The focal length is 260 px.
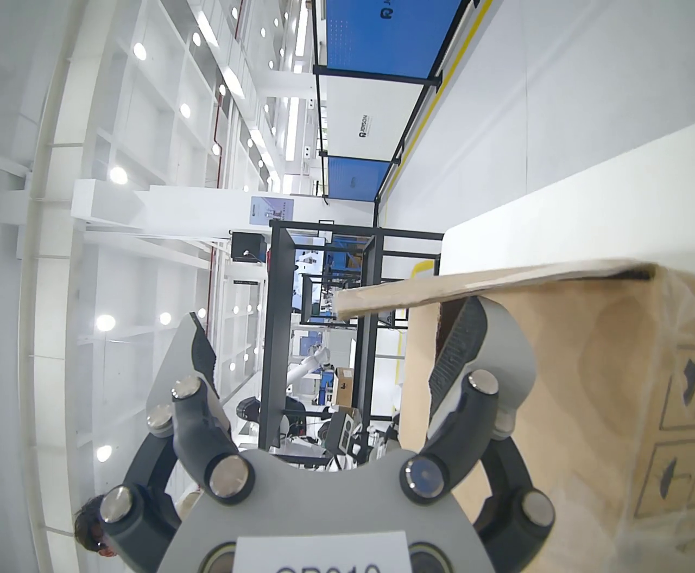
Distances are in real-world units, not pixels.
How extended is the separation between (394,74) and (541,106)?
1.433 m

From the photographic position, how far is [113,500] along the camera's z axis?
5.9 centimetres

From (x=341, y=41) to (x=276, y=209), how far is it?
193.4 centimetres

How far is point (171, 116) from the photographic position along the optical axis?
3.823 meters

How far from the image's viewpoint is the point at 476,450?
6.2 centimetres

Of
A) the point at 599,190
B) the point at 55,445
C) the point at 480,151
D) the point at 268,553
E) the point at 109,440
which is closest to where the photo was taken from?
the point at 268,553

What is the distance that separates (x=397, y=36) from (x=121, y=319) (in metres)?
4.478

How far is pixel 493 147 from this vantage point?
1.417m

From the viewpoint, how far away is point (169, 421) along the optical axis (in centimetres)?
7.5

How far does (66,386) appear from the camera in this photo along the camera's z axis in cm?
265.0

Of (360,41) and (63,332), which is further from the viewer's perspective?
(63,332)

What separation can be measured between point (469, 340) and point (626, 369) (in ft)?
0.286

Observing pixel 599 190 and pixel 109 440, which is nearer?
pixel 599 190

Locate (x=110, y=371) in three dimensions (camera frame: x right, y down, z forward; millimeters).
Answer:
(-3022, 1119, 3347)

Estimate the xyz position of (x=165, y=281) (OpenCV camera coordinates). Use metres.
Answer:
(-2.884, -0.062, 4.275)

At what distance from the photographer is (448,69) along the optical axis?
204.0cm

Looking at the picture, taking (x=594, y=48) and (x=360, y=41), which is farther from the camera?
(x=360, y=41)

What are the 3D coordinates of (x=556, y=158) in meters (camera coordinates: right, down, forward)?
(0.862, -0.508, 0.978)

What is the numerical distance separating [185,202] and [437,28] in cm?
317.1

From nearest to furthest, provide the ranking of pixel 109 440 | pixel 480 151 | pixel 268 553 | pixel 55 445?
pixel 268 553, pixel 480 151, pixel 55 445, pixel 109 440

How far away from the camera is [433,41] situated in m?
1.781

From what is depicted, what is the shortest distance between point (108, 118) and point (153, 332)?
3027mm

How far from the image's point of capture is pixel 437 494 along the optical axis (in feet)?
0.170
